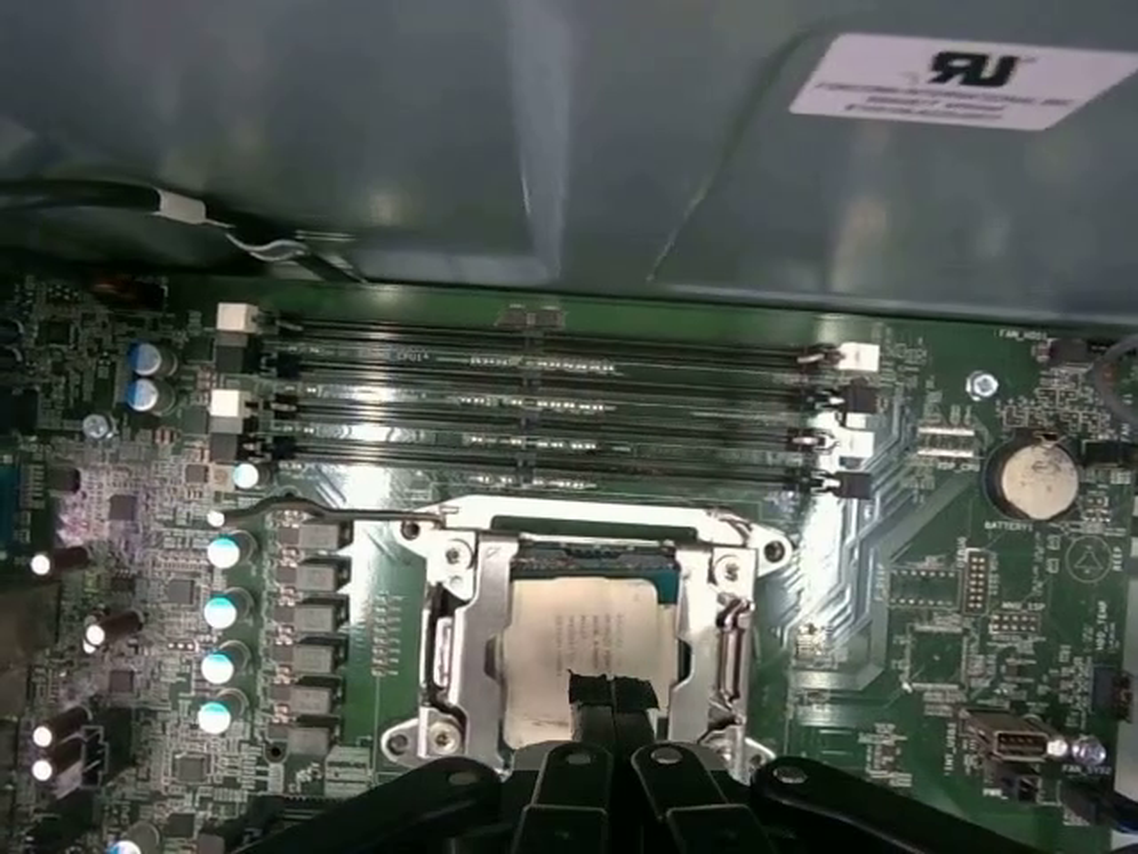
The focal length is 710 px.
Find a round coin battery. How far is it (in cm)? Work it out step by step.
Position in the image: (1033, 477)
Opposite edges: (985, 480), (1078, 480)
Span in pixels = 1078 - 985 = 93 px
Actual span ≈ 2.3 cm
Depth = focal length × actual span / span in pixels = 710 × 2.3 / 93 = 17.6 cm
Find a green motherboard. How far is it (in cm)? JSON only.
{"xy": [888, 588], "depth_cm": 18.5}
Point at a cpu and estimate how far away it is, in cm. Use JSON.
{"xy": [580, 652], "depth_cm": 17.5}
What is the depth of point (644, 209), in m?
0.120
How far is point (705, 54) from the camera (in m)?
0.071
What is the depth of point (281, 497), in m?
0.183
